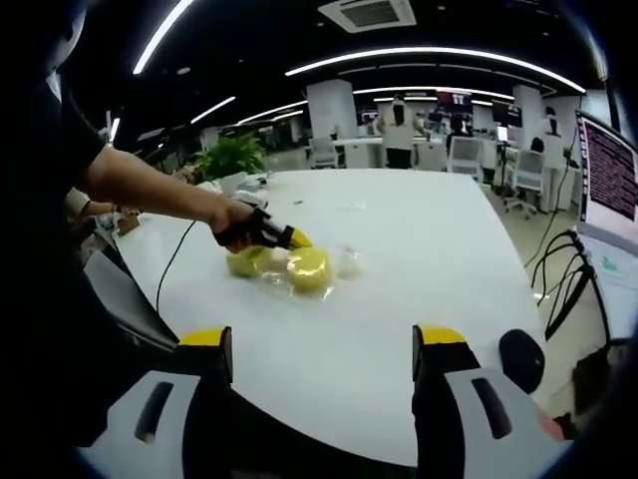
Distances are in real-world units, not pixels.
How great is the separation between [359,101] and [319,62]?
7.458 ft

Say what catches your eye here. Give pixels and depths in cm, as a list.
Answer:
- yellow silicone block (309, 267): 36.4 cm
- white table (419, 250): 41.8 cm

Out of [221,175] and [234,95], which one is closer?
[221,175]

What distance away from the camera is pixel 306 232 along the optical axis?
1.896 feet

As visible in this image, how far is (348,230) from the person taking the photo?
1.803 ft

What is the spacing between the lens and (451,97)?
2.299 m

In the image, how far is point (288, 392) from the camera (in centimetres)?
20.2

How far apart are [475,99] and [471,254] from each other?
6313mm

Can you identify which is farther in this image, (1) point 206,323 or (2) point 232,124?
(2) point 232,124

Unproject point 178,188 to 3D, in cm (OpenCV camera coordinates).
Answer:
(-24.4, -8.4, 29.6)

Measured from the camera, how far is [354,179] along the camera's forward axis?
1.009 m

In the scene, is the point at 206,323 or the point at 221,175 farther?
the point at 221,175

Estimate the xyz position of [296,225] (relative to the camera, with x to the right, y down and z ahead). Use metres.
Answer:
(-0.074, -0.036, 0.630)

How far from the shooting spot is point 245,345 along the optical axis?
27.2 centimetres

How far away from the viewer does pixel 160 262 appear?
0.547 m

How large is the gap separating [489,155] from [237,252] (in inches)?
193.68

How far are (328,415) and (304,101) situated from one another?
21.049ft

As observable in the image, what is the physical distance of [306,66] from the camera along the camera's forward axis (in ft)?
11.120
